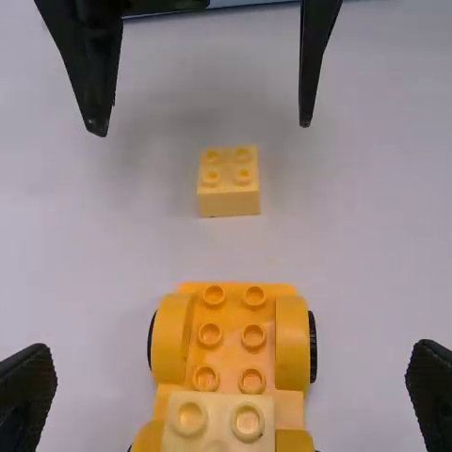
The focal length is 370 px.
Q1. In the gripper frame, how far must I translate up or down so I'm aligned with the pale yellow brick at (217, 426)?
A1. Just 24 millimetres down.

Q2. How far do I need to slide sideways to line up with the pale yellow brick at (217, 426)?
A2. 4 millimetres left or so.

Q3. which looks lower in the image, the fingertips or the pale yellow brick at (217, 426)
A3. In the image, the pale yellow brick at (217, 426) appears lower than the fingertips.

